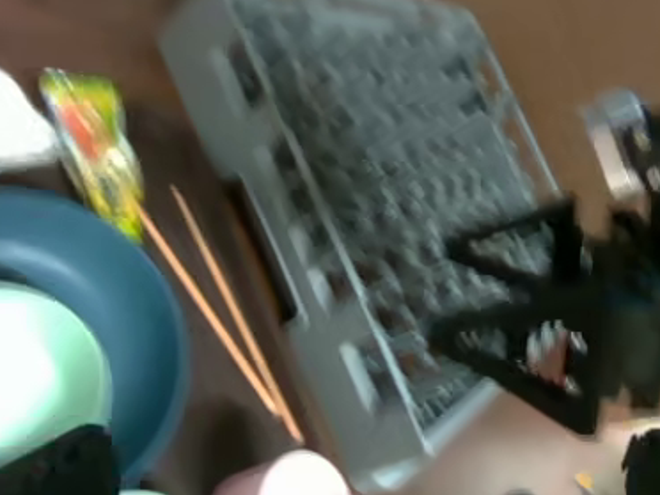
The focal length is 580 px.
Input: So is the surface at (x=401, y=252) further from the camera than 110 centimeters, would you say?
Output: Nope
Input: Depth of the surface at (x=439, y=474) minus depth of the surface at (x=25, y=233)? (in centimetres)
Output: Roughly 20.5 centimeters
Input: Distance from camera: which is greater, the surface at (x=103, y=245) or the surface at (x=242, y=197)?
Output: The surface at (x=242, y=197)
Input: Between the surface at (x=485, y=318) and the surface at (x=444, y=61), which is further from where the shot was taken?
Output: The surface at (x=444, y=61)
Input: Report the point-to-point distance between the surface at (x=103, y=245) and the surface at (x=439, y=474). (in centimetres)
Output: Roughly 40.9 centimeters
